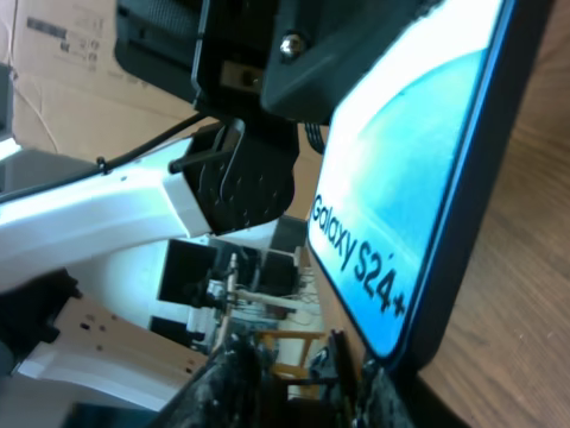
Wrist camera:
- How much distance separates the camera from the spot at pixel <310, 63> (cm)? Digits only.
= 10
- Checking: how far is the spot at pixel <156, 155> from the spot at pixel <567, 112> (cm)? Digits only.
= 30
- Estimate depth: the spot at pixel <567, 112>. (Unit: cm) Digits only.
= 27
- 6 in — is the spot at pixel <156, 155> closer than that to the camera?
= No.
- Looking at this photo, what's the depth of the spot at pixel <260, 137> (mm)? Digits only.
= 235
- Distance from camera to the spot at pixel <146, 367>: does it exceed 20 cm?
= Yes.
